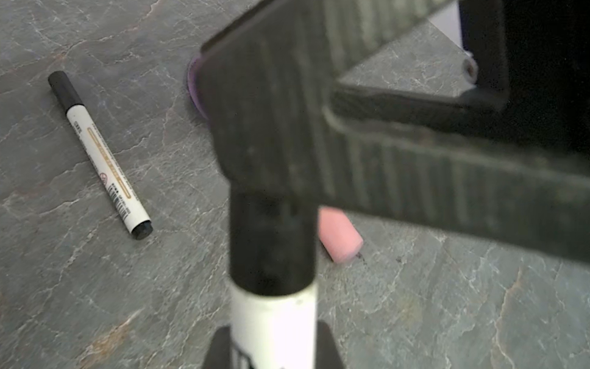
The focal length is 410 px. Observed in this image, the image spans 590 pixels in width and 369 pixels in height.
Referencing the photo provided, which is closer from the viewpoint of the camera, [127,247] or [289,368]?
[289,368]

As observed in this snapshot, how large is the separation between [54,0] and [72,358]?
0.912ft

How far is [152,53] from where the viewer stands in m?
0.346

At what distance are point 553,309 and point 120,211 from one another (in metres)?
0.351

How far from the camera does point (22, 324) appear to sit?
22.2 cm

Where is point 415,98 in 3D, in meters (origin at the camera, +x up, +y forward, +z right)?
(0.017, 0.087, 0.025)

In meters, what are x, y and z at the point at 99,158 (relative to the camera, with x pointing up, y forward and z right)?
(0.017, 0.267, -0.131)

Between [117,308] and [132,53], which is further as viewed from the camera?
[132,53]

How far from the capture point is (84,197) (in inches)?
10.42

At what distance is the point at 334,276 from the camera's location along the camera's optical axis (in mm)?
310

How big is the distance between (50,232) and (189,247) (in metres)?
0.085

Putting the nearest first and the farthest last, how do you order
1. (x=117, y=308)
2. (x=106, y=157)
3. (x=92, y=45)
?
(x=117, y=308) < (x=106, y=157) < (x=92, y=45)

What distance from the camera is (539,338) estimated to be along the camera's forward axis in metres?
0.356

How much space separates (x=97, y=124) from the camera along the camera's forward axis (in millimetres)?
293

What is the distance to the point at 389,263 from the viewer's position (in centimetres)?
33.5

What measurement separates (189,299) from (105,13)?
250 millimetres

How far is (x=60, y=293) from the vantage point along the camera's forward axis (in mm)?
235

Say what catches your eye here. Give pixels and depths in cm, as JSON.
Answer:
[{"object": "pen", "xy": [274, 319], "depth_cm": 5.9}]
